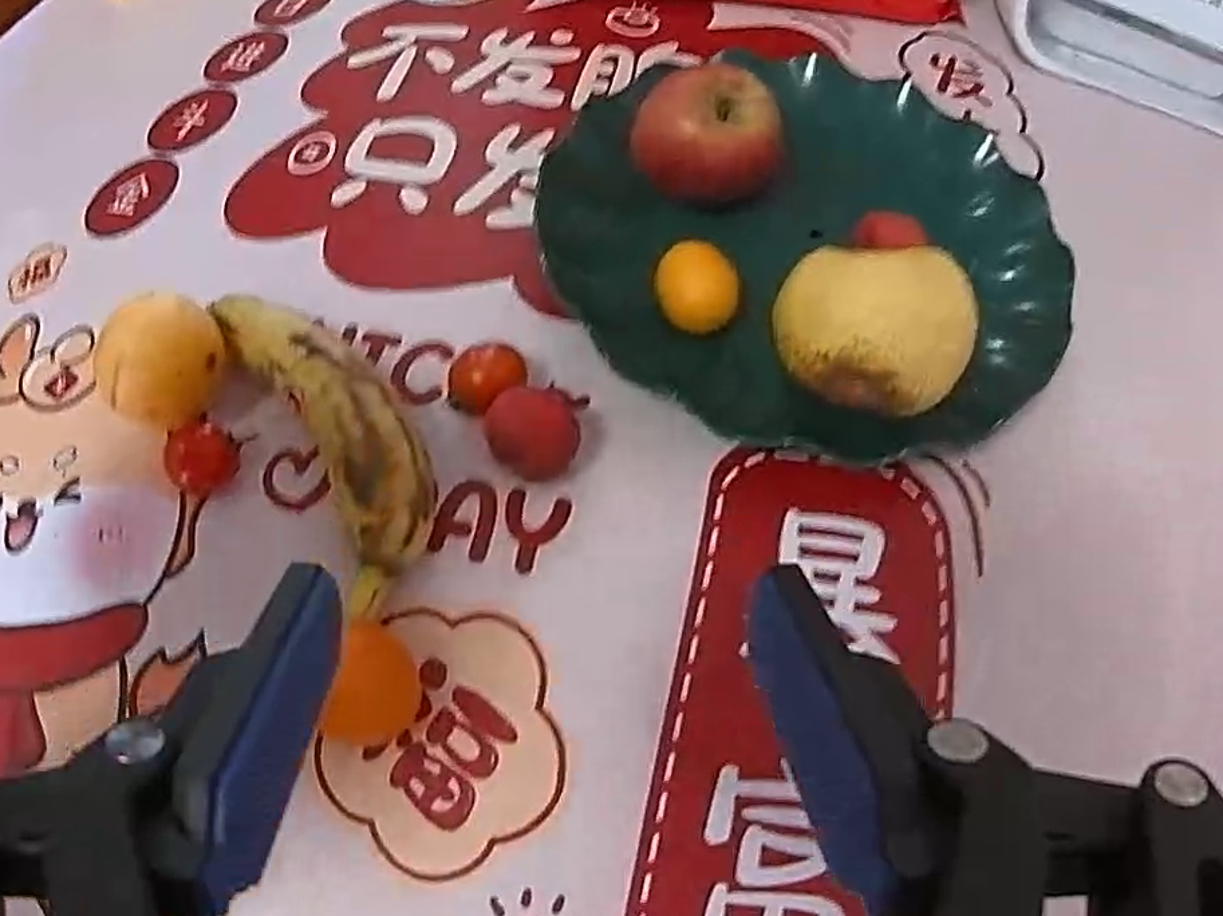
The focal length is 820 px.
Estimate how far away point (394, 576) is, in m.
0.262
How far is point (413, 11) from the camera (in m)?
0.495
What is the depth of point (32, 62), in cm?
52.0
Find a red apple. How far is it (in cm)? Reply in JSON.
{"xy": [707, 134], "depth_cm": 32.3}
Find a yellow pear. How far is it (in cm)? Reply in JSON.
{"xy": [878, 328], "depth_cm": 24.8}
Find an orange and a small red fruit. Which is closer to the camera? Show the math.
Orange: pixel (699, 285), depth ≈ 30.4 cm
Small red fruit: pixel (528, 425), depth ≈ 27.4 cm
Depths: 27.4 < 30.4
Closer to the camera: small red fruit
